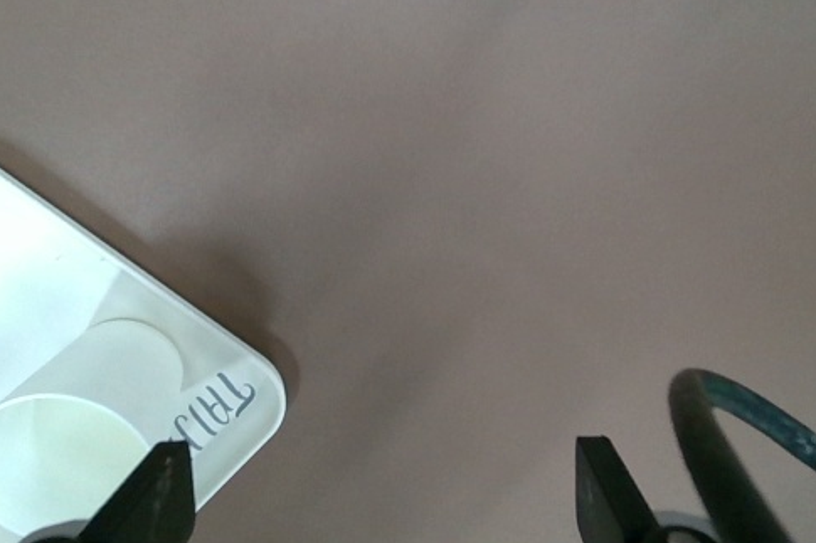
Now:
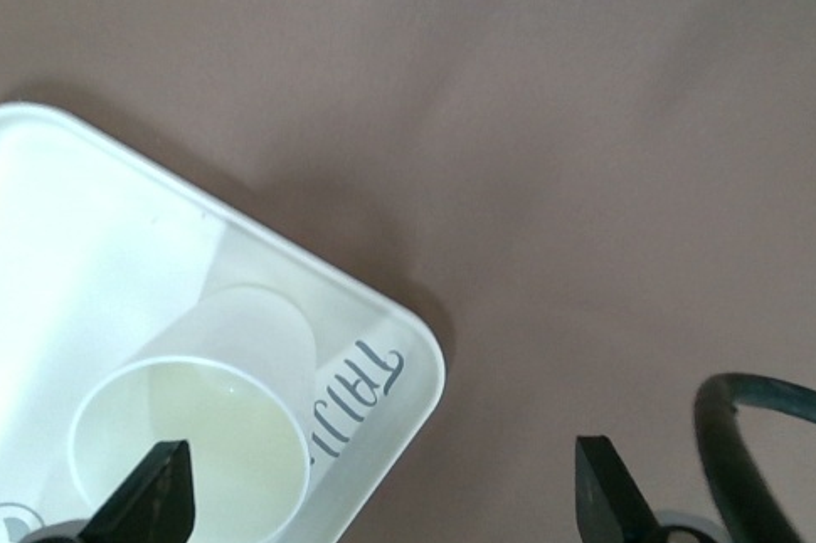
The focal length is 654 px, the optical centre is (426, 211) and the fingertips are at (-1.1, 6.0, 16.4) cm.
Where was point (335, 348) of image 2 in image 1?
[199, 375]
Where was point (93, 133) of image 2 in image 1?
[10, 182]
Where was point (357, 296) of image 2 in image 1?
[221, 340]
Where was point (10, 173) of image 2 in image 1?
out of view
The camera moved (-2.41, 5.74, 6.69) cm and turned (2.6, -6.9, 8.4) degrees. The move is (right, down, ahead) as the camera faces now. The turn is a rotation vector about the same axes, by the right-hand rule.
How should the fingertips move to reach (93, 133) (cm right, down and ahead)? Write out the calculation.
Same point in image 1: (10, 182)
Lens distortion: small
Corrected for the turn = (10, 182) rotated by (-2.6, 6.9, -8.4) degrees = (115, 264)
Parallax in y = 264 - 133 = 131 px
Pixels from centre = 264 - 211 = 53 px
Depth = (focal length · move down - pixels from centre · move ahead) / parallax = (654 · 5.74 - 53 · 6.69) / 131 = (3753.96 - 354.57) / 131 = 3399.39 / 131 = 25.9 cm
Right of the camera ≈ -13.3 cm
Down from the camera ≈ -3.1 cm
Offset = (right, down, depth) - fingertips = (-13.3, -3.1, 25.9) - (-1.1, 6.0, 16.4) = (-12.2, -9.1, 9.5) cm
Between the fingers? no
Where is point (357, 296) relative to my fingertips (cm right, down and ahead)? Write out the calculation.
Same point in image 1: (221, 340)
Lens distortion: small
Corrected for the turn = (221, 340) rotated by (-2.6, 6.9, -8.4) degrees = (325, 390)
Parallax in y = 390 - 296 = 94 px
Pixels from centre = 390 - 211 = 179 px
Depth = (focal length · move down - pixels from centre · move ahead) / parallax = (654 · 5.74 - 179 · 6.69) / 94 = (3753.96 - 1197.51) / 94 = 2556.45 / 94 = 27.2 cm
Right of the camera = (x - centre x) · depth / focal length = (357 - 426) · 27.2 / 654 = -2.9 cm
Down from the camera = (y - centre y) · depth / focal length = (296 - 211) · 27.2 / 654 = 3.5 cm
Offset = (right, down, depth) - fingertips = (-2.9, 3.5, 27.2) - (-1.1, 6.0, 16.4) = (-1.8, -2.5, 10.8) cm
Between the fingers? no
